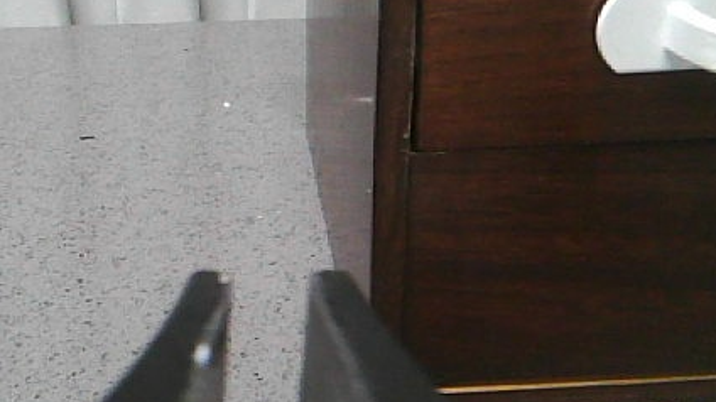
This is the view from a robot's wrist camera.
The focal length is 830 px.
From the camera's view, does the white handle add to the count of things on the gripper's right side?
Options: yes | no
yes
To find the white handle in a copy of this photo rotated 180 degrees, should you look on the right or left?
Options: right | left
left
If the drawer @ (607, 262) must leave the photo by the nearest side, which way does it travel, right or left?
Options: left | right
right
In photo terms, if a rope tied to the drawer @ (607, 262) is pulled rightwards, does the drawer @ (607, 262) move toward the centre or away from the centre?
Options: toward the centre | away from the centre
away from the centre
